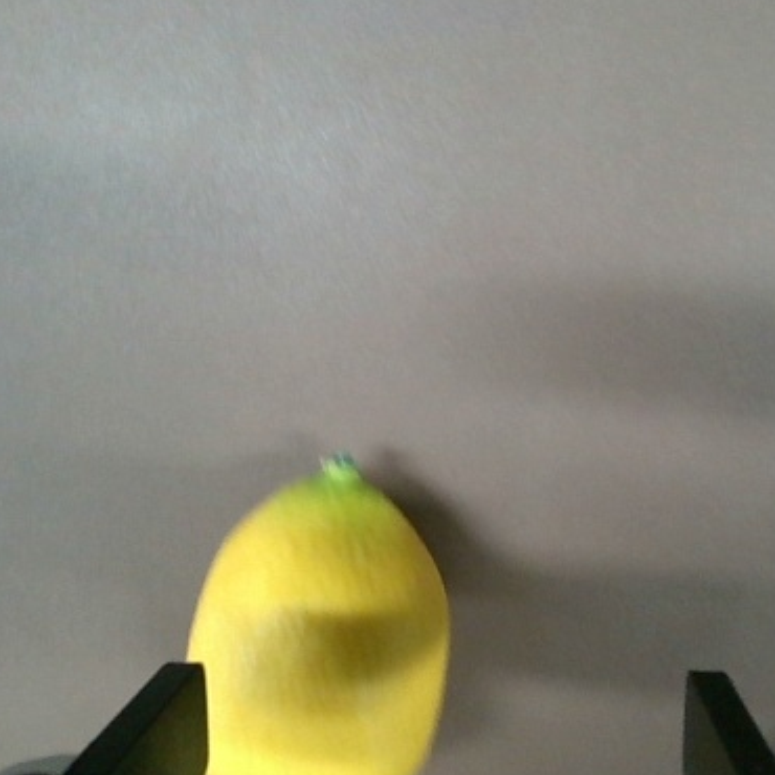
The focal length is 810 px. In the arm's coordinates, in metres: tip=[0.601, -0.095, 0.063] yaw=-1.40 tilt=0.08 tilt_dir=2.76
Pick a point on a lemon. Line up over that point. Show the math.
Lemon: at (319, 650)
Where the gripper would land: (472, 585)
Gap right in the picture ≈ -0.028 m
Gap up in the picture ≈ 0.007 m (as if seen from straight overhead; perspective puts the point's pixel below the landing spot)
Picture right, in the arm's axes = (cos(yaw), sin(yaw)) = (cos(-1.40), sin(-1.40)) = (0.170, -0.985)
Picture up, in the arm's axes = (-sin(yaw), cos(yaw)) = (0.985, 0.170)
Move = gap right * picture right + gap up * picture up = -0.028 * (0.170, -0.985) + 0.007 * (0.985, 0.170) = (0.002, 0.029) m
Goal = tip + move = (0.601, -0.095) + (0.002, 0.029) = (0.603, -0.066) m
Length of the move = sqrt(0.002^2 + 0.029^2) = 0.029 m
Lined up before moving (within 0.02 m)? 0.029 >= 0.02, so no
